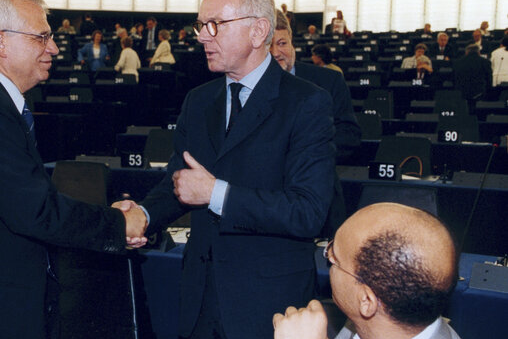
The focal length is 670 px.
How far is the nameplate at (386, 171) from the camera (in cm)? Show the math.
Endpoints: (368, 170), (399, 172)
Actual size ≈ 18.4 cm
Apparent size = sqrt((399 - 368)^2 + (172 - 170)^2) = 31 px
Distance from the camera = focal length * actual size / apparent size = 670 * 18.4 / 31 = 397.7 cm
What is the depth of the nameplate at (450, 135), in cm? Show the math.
Endpoints: (437, 136), (460, 136)
Actual size ≈ 17.7 cm
Apparent size = 460 - 437 = 23 px
Distance from the camera = focal length * actual size / apparent size = 670 * 17.7 / 23 = 515.6 cm
